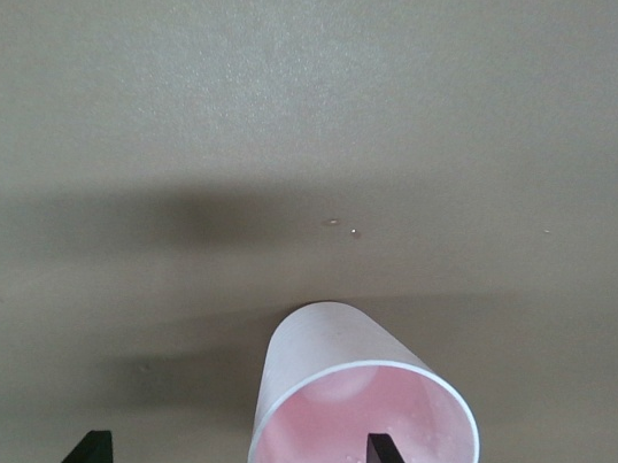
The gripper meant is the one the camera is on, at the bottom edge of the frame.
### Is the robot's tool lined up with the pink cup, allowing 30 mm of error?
No.

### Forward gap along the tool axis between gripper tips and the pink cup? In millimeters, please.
56 mm.

